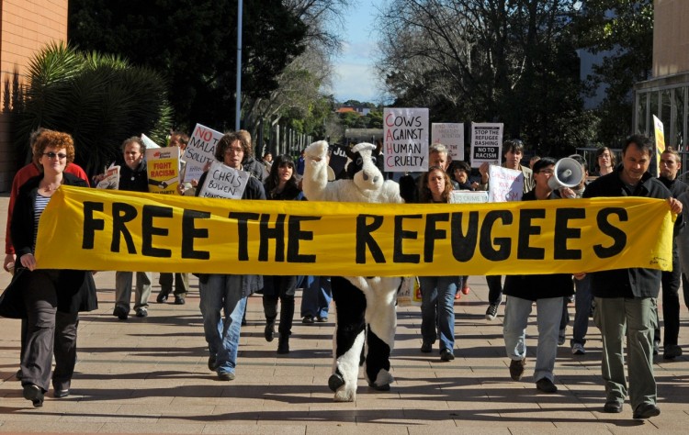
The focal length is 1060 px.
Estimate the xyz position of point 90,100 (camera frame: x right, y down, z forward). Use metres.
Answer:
(-7.20, -3.32, 30.19)

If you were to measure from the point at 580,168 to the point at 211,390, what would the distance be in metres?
3.24

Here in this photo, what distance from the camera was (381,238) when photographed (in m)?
7.39

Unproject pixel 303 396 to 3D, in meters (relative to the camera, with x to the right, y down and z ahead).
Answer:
(-0.29, 1.27, 7.54)

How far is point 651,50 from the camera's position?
3634 cm

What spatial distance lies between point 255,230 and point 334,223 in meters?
0.55

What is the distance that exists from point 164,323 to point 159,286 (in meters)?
3.29

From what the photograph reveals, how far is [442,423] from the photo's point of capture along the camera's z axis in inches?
269

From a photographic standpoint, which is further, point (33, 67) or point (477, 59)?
point (477, 59)

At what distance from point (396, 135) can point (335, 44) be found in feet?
123

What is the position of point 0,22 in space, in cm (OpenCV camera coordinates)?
(-960, -545, 2972)

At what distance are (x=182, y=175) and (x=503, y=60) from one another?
35841mm

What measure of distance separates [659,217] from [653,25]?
27.3 m

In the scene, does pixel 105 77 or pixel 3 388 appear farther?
pixel 105 77

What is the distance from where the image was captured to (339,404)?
7.31 metres

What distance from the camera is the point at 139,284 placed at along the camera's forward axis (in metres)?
11.1

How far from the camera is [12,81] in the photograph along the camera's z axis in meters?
31.1

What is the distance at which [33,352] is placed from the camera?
6.86 metres

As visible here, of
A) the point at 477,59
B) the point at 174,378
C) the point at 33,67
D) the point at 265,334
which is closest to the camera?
the point at 174,378

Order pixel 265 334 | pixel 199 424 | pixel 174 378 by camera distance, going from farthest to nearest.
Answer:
pixel 265 334 > pixel 174 378 > pixel 199 424

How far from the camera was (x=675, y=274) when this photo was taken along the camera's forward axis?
9438 millimetres

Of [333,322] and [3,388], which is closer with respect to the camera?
[3,388]

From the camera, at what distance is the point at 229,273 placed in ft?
24.3
